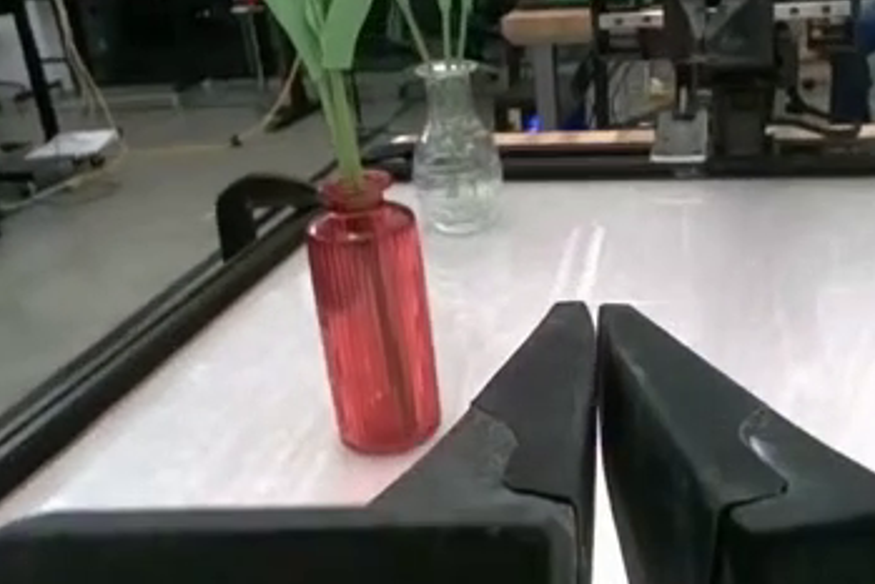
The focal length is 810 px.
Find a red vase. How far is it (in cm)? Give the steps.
Position in the image: (374, 334)
Edge pixels: (318, 324), (427, 306)
Size in pixels = √((427 − 318)² + (324 − 306)²) = 110 px
Physical size ≈ 5.2 cm
Depth = focal length × physical size / size in pixels = 810 × 5.2 / 110 = 38.3 cm
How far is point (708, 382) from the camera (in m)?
0.080
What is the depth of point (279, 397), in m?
0.462
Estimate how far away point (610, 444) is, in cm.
9.1
